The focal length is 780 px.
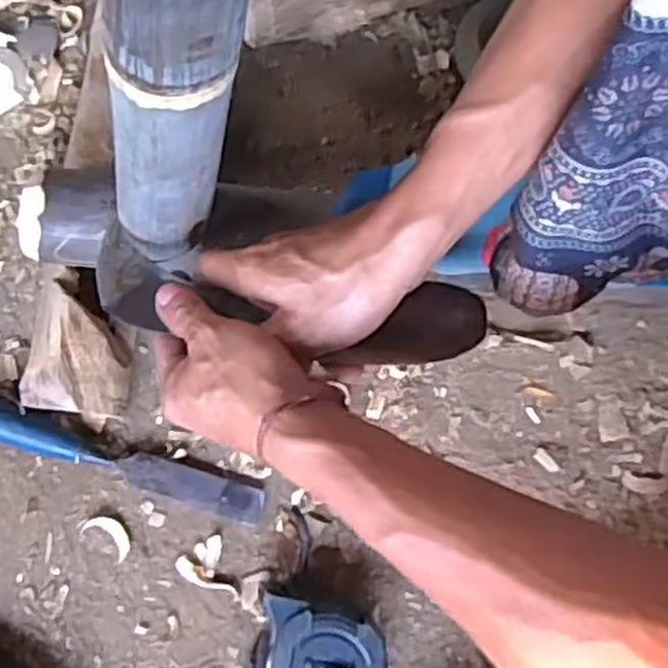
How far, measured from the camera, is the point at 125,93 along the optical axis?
30.6cm

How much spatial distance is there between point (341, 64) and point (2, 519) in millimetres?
422

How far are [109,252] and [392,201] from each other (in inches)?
6.88

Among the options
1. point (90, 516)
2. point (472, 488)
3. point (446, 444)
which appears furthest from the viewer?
point (446, 444)

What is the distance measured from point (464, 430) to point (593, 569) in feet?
0.894

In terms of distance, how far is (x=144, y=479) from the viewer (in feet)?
1.723

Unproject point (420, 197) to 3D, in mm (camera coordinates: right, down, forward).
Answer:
(37, -64, 369)

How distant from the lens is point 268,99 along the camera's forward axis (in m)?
0.595

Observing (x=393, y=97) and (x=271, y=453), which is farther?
(x=393, y=97)

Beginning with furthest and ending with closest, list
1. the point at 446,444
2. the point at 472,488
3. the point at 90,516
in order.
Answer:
1. the point at 446,444
2. the point at 90,516
3. the point at 472,488

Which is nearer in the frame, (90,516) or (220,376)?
(220,376)

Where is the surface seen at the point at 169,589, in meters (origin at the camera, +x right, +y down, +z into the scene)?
(-0.112, 0.169, 0.524)

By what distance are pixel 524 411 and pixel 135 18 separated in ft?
1.366

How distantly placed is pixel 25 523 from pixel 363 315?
0.958ft

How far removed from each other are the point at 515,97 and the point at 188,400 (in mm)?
204

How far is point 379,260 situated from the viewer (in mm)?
378

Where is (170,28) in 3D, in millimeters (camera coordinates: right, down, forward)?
(-57, -107, 261)

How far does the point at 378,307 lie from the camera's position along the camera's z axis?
38.9 centimetres

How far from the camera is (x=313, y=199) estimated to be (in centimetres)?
50.7

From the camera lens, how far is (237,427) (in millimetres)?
364

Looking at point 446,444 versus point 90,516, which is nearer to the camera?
point 90,516

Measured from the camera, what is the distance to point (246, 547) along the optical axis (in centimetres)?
53.8

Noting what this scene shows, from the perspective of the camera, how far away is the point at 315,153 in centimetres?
59.2
